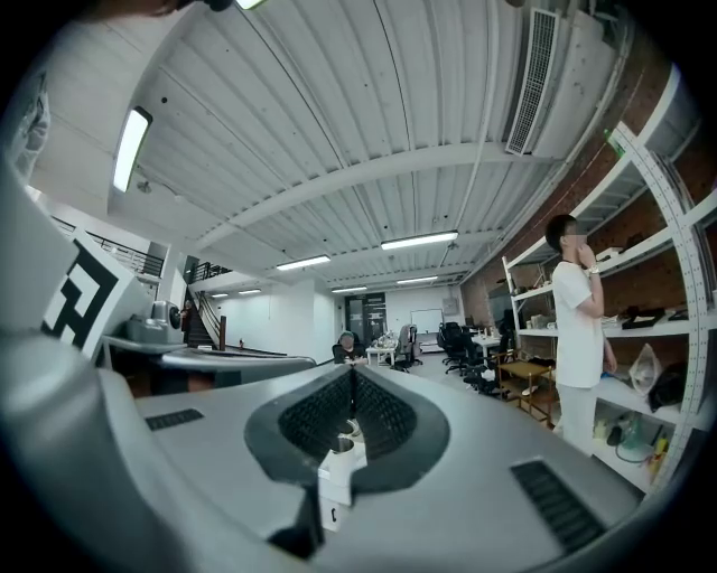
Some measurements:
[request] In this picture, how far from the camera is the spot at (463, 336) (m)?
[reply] 2.988m
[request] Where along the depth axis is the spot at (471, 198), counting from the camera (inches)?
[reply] 79.5in
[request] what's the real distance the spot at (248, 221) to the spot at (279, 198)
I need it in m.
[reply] 0.642m
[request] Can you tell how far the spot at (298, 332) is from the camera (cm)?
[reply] 467.3cm
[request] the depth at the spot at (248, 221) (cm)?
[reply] 205.9cm
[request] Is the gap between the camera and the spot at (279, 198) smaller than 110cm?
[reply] nope
